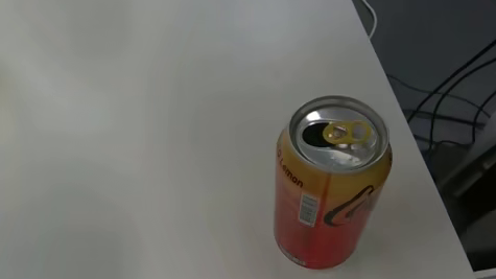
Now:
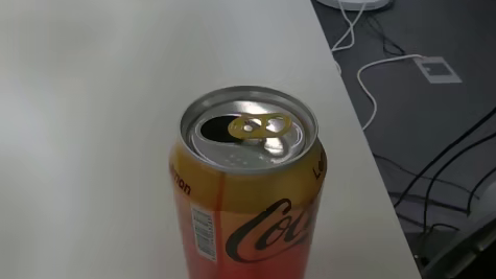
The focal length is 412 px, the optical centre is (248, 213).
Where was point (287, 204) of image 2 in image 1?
[371, 188]
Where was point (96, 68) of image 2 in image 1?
[139, 41]
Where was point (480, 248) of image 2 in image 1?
[486, 166]
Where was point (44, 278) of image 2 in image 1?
[157, 242]
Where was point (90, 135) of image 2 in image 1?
[154, 111]
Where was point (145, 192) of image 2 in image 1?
[217, 161]
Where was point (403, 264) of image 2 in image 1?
[434, 204]
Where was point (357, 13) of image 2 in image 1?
out of view
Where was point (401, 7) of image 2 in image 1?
out of view
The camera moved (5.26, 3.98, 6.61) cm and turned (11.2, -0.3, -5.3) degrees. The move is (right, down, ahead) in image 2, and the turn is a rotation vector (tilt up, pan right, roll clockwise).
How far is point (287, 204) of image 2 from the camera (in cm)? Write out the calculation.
In image 1: (371, 188)
Lens distortion: small
Without the rotation = (371, 188) rotated by (-11.2, 0.3, 5.3) degrees = (373, 281)
Disparity in x = 373 - 287 = 86 px
Pixels from centre = 373 - 248 = 125 px
Depth = (focal length * move right - pixels from centre * move ahead) / disparity = (412 * 5.26 - 125 * 6.61) / 86 = (2167.12 - 826.25) / 86 = 1340.87 / 86 = 15.6 cm
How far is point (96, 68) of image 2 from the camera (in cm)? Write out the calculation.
In image 1: (139, 41)
Lens distortion: small
Without the rotation = (139, 41) rotated by (-11.2, 0.3, 5.3) degrees = (160, 121)
Disparity in x = 160 - 96 = 64 px
Pixels from centre = 160 - 248 = -88 px
Depth = (focal length * move right - pixels from centre * move ahead) / disparity = (412 * 5.26 - (-88) * 6.61) / 64 = (2167.12 - (-581.68)) / 64 = 2748.8 / 64 = 43.0 cm
